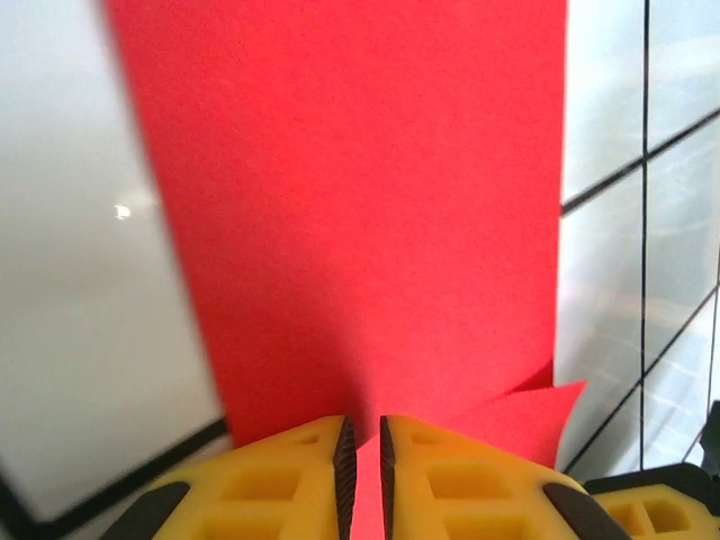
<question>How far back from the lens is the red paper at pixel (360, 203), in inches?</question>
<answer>3.4 inches.</answer>
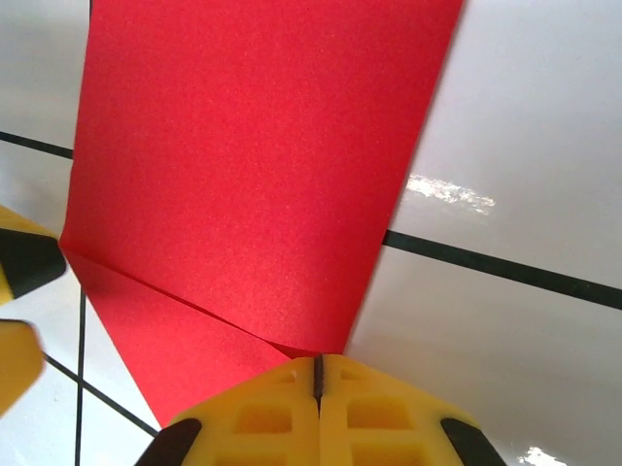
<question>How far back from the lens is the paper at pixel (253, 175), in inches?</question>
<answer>4.4 inches.</answer>
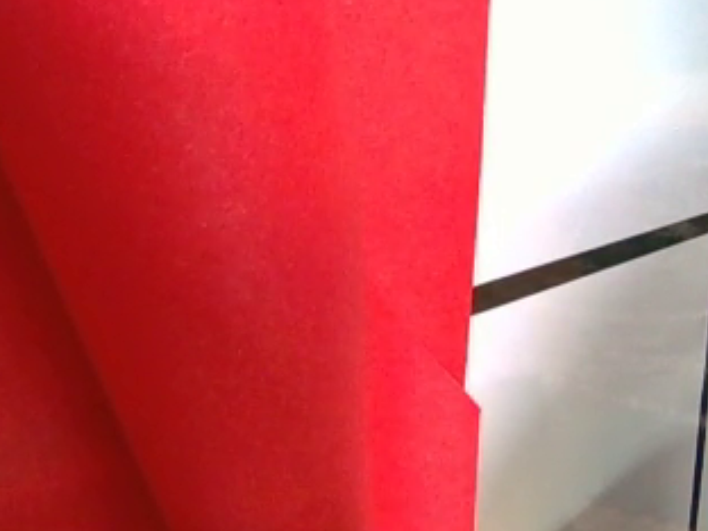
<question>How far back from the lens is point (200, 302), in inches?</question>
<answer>3.1 inches.</answer>
